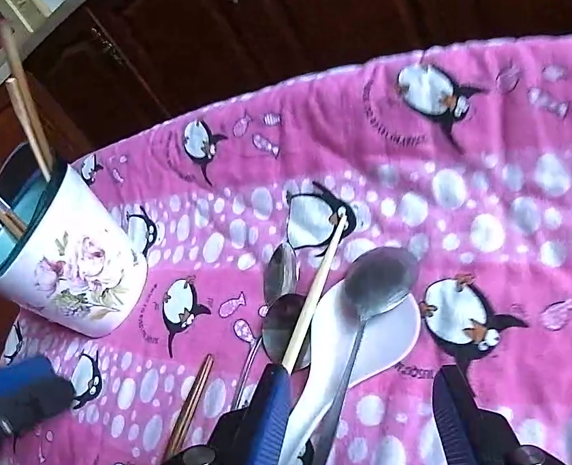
- From the camera, how far is point (282, 333)?
(A) 129 mm
(B) 737 mm
(C) 413 mm
(D) 231 mm
- D
- Check whether the distance from the camera to point (291, 340) exceeds 100 mm.
(A) No
(B) Yes
- B
- Check: point (73, 288) nearer than 100 mm to camera?
(A) No
(B) Yes
- A
- Looking at this photo, is point (289, 363) or point (197, 58) farther from where the picture was taken?
(A) point (289, 363)
(B) point (197, 58)
- B
- Figure out whether point (381, 317) or point (197, 103) is nearer the camera.
(A) point (197, 103)
(B) point (381, 317)
- B
